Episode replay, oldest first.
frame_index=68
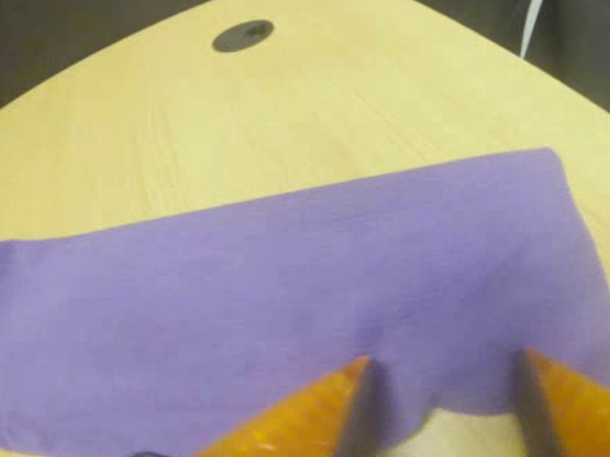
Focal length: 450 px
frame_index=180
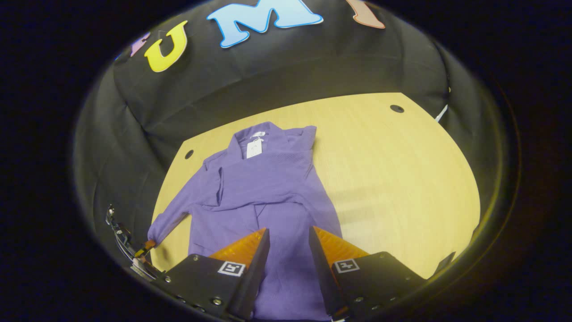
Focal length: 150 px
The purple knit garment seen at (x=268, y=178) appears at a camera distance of 12in.
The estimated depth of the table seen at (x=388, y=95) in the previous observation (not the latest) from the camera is 9in.
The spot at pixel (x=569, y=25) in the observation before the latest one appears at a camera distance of 17in.
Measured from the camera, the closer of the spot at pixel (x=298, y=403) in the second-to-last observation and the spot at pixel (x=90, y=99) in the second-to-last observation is the spot at pixel (x=298, y=403) in the second-to-last observation.
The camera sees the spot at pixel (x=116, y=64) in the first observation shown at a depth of 14in.
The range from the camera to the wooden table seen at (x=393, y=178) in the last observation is 10in.
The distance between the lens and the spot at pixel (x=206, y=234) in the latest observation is 10in.
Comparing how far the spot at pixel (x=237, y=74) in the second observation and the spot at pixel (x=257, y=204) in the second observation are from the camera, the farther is the spot at pixel (x=237, y=74) in the second observation.
